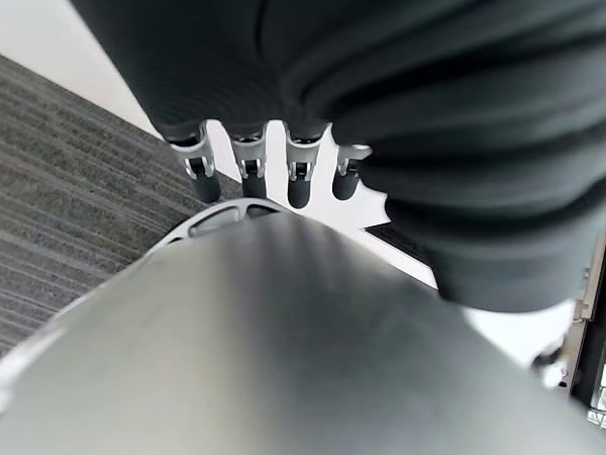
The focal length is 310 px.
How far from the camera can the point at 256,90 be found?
7.9 centimetres

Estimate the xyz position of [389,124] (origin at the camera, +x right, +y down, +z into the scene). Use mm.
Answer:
(17, -20, 64)

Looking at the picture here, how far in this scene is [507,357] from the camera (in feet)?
0.26

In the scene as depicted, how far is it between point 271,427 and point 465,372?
0.05m

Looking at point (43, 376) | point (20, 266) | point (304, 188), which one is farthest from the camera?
point (20, 266)

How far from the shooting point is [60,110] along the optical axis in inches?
20.51

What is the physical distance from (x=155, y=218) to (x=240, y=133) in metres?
0.48

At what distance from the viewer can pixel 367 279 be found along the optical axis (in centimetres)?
10.1

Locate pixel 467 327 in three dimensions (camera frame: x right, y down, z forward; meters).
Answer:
(0.043, 0.026, 0.082)

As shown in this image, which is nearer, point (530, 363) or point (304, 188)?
point (304, 188)

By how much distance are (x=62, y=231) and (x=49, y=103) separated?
0.663 feet

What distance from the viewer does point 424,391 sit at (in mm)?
70

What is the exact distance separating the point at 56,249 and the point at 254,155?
0.48m

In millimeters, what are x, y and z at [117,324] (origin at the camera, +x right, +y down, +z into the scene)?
(-59, 31, 99)

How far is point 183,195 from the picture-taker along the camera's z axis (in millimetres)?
581

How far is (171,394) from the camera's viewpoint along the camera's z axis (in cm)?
7.3

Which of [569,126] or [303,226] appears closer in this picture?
[569,126]

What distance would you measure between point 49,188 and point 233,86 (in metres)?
0.57

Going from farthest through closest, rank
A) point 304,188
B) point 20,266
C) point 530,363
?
point 20,266 → point 530,363 → point 304,188

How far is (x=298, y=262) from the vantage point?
11.9 centimetres

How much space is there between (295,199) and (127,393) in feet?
0.47

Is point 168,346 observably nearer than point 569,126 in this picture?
No

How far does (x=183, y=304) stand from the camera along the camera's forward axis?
0.10 meters
